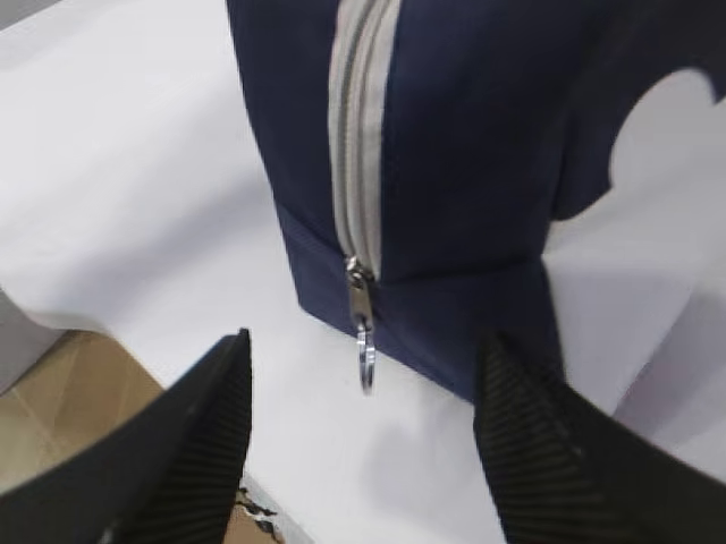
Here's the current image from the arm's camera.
By how much should the gripper move forward to bring its tips level with the bag at (x=475, y=146), in centimetres? Answer: ~3 centimeters.
In order to align with the bag at (x=475, y=146), should the arm translate left or right? Answer: Right.
